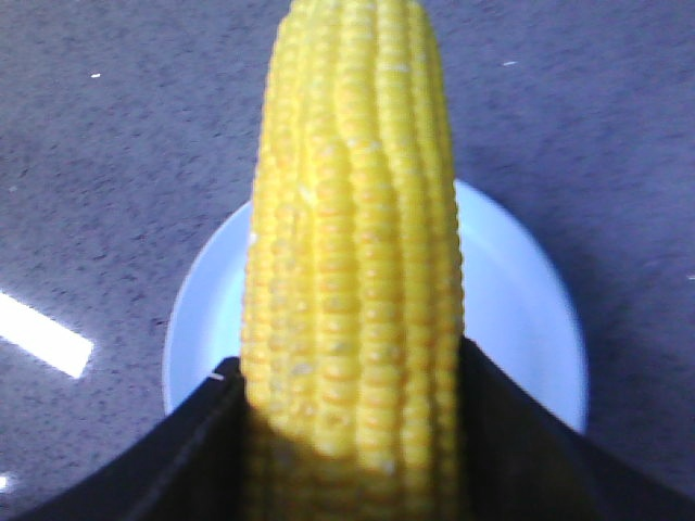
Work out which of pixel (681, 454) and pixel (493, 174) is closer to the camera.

pixel (681, 454)

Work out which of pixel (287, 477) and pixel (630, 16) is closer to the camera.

pixel (287, 477)

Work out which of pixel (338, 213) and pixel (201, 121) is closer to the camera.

pixel (338, 213)

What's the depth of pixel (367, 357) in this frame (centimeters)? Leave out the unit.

8.5

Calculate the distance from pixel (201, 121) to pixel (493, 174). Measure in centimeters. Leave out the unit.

17.7

